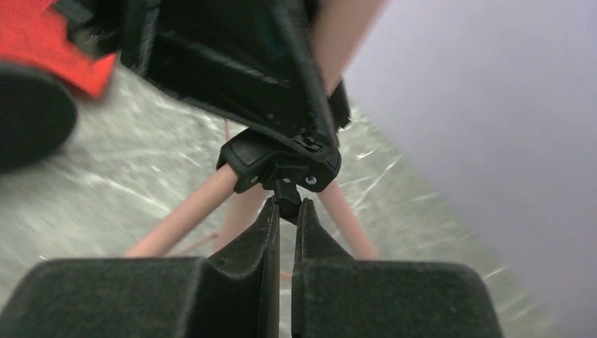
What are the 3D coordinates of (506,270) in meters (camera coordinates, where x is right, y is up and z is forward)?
(0.323, -0.164, 0.483)

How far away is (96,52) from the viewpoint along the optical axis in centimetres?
9.7

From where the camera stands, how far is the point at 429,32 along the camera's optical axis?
0.462 m

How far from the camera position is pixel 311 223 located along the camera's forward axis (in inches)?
4.27

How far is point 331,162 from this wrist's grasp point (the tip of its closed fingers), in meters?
0.029

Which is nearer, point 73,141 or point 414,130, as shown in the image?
point 73,141

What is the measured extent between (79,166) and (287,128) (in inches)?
11.45

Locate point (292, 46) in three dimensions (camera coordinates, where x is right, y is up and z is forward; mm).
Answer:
(-4, 39, 99)

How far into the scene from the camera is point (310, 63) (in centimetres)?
10.5

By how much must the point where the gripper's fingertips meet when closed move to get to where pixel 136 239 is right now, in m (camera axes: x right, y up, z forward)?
(-0.157, -0.051, 0.144)

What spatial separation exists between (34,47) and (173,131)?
16.2 cm

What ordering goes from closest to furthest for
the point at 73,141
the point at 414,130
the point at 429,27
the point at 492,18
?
the point at 73,141, the point at 492,18, the point at 429,27, the point at 414,130

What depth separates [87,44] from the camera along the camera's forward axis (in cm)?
9.4

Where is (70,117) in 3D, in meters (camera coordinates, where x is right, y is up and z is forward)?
(-0.221, 0.047, 0.286)

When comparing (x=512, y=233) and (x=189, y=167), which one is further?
(x=512, y=233)

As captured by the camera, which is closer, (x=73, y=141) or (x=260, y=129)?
(x=260, y=129)

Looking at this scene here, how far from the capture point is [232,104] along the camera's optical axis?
0.123 metres

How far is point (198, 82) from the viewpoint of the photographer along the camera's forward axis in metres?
0.118

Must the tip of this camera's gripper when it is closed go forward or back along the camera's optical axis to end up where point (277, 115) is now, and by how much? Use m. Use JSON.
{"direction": "back", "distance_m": 0.026}

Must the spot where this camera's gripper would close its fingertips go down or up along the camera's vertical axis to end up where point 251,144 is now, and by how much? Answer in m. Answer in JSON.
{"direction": "up", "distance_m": 0.029}

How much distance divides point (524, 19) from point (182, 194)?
0.470m

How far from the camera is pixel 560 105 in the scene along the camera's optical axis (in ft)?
1.255

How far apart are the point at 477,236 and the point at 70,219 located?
0.554 metres

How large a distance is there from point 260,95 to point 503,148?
44.3 centimetres

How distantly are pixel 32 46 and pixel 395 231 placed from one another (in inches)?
19.32

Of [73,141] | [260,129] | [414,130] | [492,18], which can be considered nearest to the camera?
[260,129]

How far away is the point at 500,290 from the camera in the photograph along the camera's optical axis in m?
0.452
